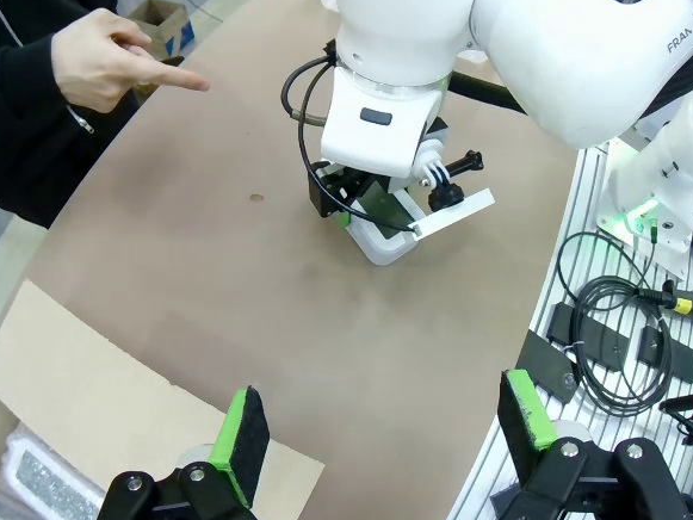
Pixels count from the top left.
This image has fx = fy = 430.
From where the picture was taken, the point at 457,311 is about 426 millimetres away.
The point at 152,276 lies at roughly 413 millimetres from the camera.
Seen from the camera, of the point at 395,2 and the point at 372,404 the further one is the point at 372,404.
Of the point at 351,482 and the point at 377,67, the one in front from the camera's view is the point at 377,67.
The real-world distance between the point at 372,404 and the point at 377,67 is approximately 290 millimetres.
